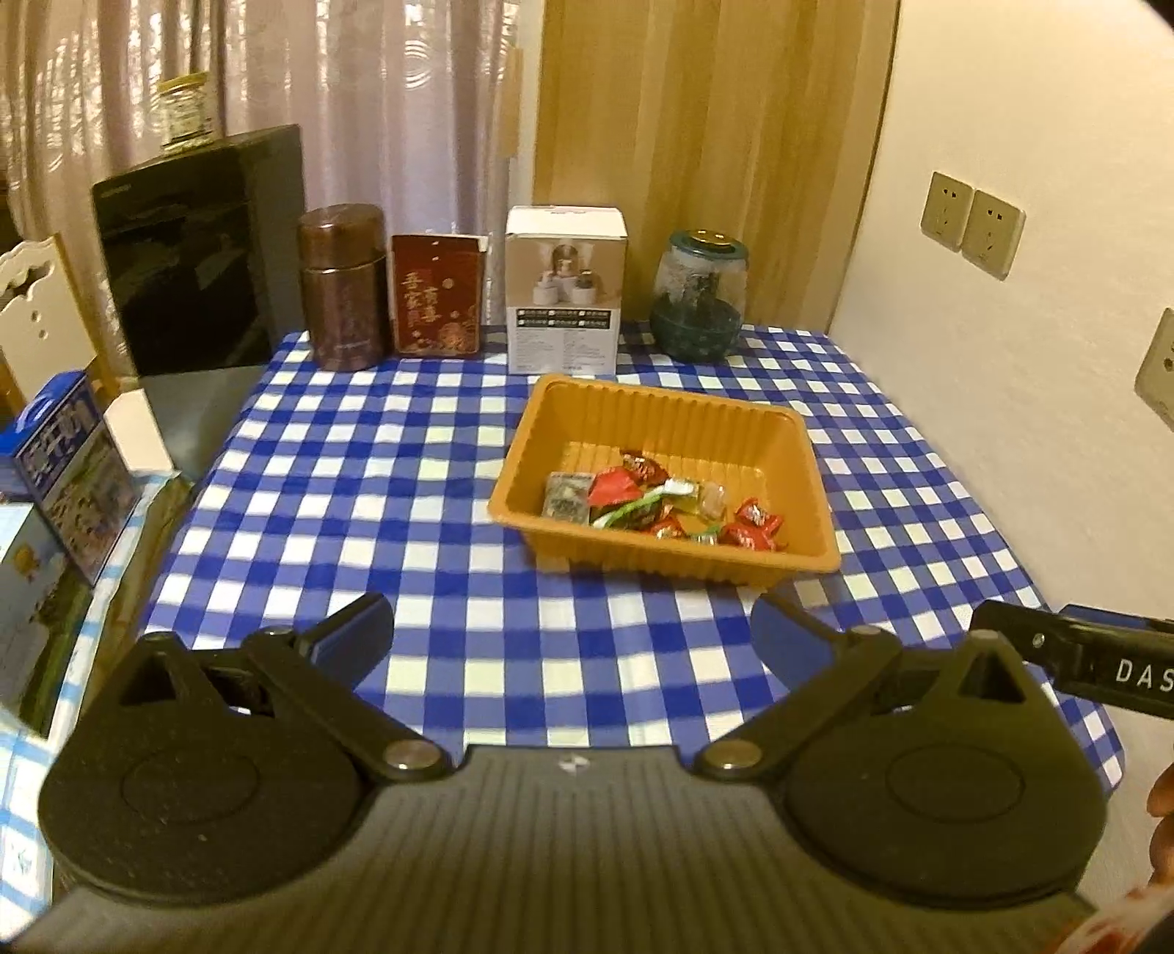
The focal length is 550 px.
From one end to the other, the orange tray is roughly 11 inches.
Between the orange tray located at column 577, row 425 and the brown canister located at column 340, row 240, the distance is 14 inches.
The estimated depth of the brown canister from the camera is 22 inches.
